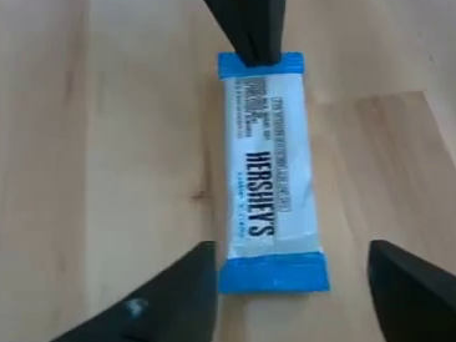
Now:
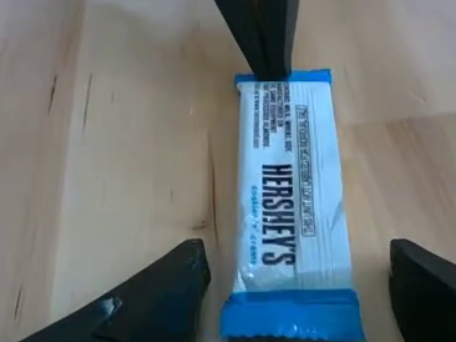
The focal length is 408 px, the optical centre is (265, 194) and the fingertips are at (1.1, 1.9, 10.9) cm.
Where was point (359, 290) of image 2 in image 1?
[325, 249]
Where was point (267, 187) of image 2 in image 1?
[250, 173]
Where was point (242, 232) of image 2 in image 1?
[232, 210]
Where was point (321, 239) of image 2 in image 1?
[295, 213]
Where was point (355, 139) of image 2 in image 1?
[327, 116]
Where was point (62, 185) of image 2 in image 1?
[89, 173]
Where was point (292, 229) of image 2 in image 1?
[271, 206]
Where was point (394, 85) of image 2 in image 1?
[364, 67]
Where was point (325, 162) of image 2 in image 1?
[298, 147]
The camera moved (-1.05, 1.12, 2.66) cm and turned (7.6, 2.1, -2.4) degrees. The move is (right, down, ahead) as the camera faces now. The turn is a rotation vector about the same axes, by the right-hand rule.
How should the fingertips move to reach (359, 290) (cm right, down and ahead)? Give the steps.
Same point in image 1: (325, 249)
Lens distortion: small
Corrected for the turn = (325, 249) rotated by (-7.6, -2.1, 2.4) degrees = (308, 307)
Disparity in x = 308 - 359 = -51 px
Pixels from centre = 308 - 265 = 43 px
Depth = (focal length * move right - pixels from centre * move ahead) / disparity = (408 * (-1.05) - 43 * 2.66) / (-51) = (-428.4 - 114.38) / (-51) = -542.78 / (-51) = 10.6 cm
Right of the camera = (x - centre x) * depth / focal length = (359 - 265) * 10.6 / 408 = 2.4 cm
Down from the camera = (y - centre y) * depth / focal length = (290 - 194) * 10.6 / 408 = 2.5 cm
From the fingertips = (right, down, depth) - fingertips = (2.4, 2.5, 10.6) - (1.1, 1.9, 10.9) = (1.3, 0.6, -0.3) cm
Between the fingers? yes
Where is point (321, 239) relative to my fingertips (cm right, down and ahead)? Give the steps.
Same point in image 1: (295, 213)
Lens distortion: small
Corrected for the turn = (295, 213) rotated by (-7.6, -2.1, 2.4) degrees = (278, 269)
Disparity in x = 278 - 321 = -43 px
Pixels from centre = 278 - 265 = 13 px
Depth = (focal length * move right - pixels from centre * move ahead) / disparity = (408 * (-1.05) - 13 * 2.66) / (-43) = (-428.4 - 34.58) / (-43) = -462.98 / (-43) = 10.8 cm
Right of the camera = (x - centre x) * depth / focal length = (321 - 265) * 10.8 / 408 = 1.5 cm
Down from the camera = (y - centre y) * depth / focal length = (239 - 194) * 10.8 / 408 = 1.2 cm
From the fingertips = (right, down, depth) - fingertips = (1.5, 1.2, 10.8) - (1.1, 1.9, 10.9) = (0.4, -0.7, -0.1) cm
Between the fingers? yes
